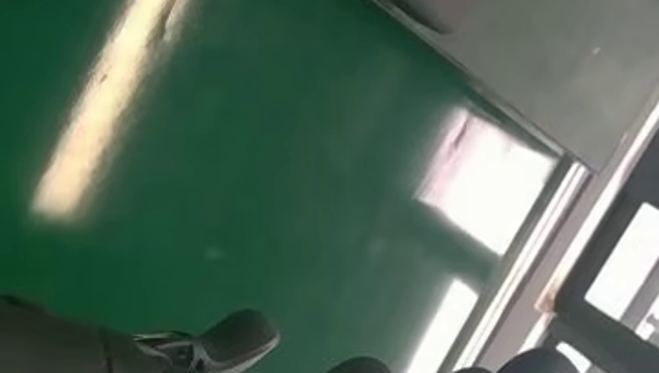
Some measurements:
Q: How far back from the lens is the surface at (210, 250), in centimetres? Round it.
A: 37 cm.
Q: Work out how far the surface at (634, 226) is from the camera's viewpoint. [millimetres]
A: 2512 mm.
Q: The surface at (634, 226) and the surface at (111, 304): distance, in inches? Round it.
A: 95 in.
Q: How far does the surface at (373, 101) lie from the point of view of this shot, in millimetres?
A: 402 mm.
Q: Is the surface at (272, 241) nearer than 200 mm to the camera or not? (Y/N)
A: N.
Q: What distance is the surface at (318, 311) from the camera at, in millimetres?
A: 453 mm.
